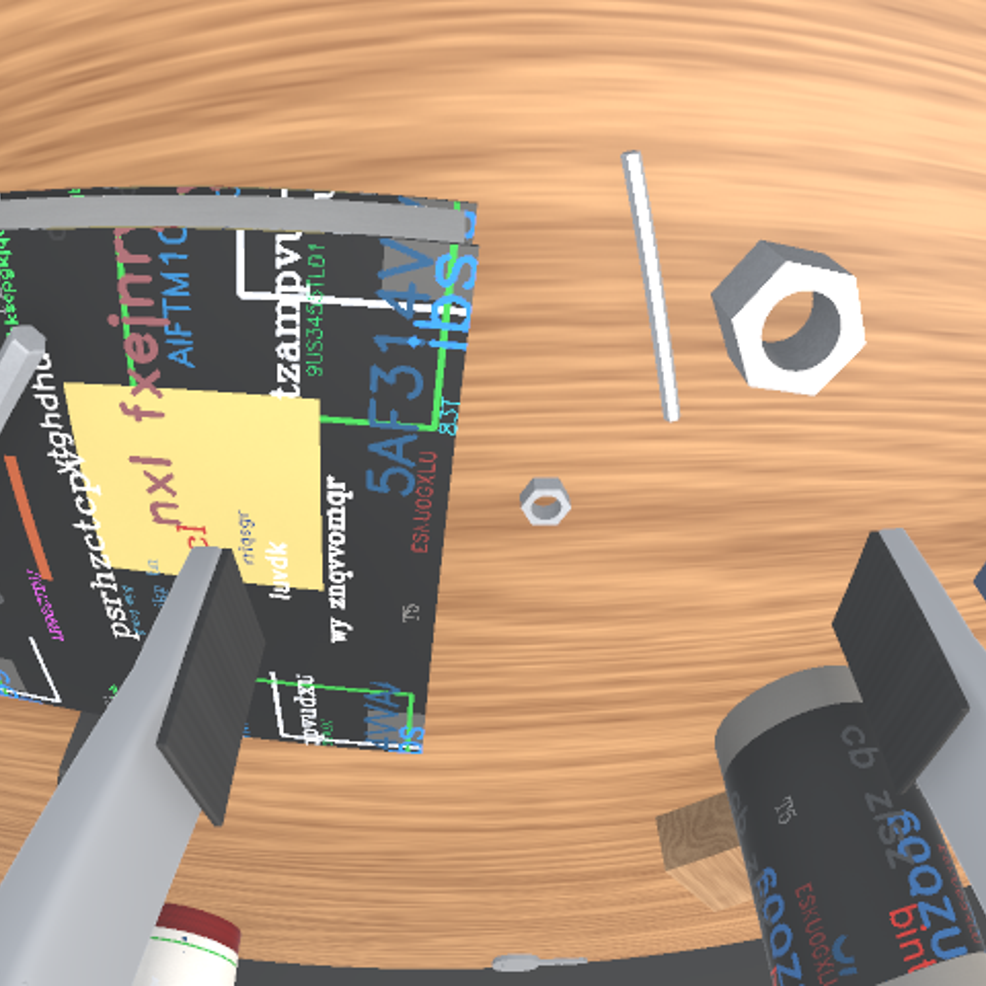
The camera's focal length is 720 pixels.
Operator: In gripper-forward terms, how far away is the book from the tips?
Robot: 1.6 cm
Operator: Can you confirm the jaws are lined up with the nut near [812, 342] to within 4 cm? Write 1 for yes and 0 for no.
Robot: 0
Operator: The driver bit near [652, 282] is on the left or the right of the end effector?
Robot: right
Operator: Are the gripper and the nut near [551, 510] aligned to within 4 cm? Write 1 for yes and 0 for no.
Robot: 1
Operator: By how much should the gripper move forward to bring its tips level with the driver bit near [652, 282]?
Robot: 4.4 cm
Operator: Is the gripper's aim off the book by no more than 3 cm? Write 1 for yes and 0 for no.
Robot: 0
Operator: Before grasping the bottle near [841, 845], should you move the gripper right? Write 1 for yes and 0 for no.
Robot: 1
